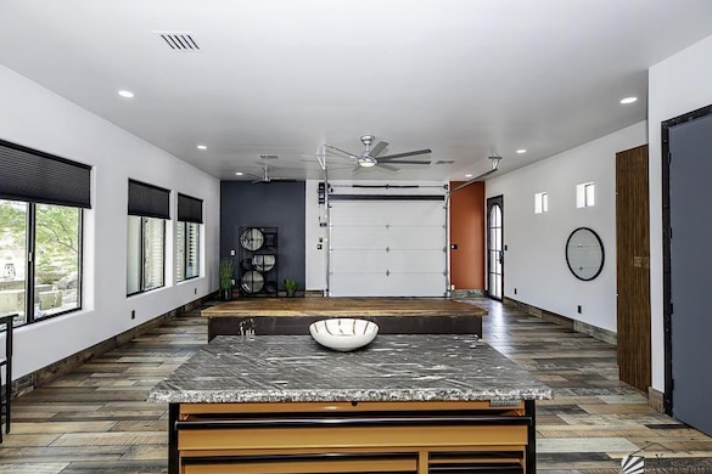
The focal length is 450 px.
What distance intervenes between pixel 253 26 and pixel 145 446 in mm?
2719

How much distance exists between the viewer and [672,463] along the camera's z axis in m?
2.68

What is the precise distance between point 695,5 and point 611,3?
51cm

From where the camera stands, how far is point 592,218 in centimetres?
607

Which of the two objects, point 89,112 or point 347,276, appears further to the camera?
point 347,276

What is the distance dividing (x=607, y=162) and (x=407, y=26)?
4.19 metres

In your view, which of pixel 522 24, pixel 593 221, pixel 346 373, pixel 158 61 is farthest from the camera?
pixel 593 221

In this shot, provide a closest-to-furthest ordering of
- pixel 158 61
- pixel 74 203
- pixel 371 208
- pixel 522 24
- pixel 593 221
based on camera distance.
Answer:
pixel 522 24 → pixel 158 61 → pixel 74 203 → pixel 593 221 → pixel 371 208

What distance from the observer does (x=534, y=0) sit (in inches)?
95.4

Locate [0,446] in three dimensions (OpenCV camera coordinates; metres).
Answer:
(-2.24, 1.32, 2.78)

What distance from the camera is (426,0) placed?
241 centimetres

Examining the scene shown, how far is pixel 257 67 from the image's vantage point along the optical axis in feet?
10.9

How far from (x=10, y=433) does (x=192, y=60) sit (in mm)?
2843

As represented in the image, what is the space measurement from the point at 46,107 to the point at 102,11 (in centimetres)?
186

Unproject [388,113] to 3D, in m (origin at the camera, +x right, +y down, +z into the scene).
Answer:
(0.33, -1.26, 4.55)

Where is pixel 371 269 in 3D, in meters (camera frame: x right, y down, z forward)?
(0.34, 0.70, 9.70)

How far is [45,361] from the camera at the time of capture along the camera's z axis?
3.94 meters

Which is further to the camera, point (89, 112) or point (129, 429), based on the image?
point (89, 112)

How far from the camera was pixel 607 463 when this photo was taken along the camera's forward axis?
8.82 feet

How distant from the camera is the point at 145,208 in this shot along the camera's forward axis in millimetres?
5966

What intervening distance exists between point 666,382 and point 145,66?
4.52 m

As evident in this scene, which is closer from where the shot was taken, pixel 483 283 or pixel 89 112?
pixel 89 112

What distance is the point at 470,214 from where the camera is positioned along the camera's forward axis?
9.99m
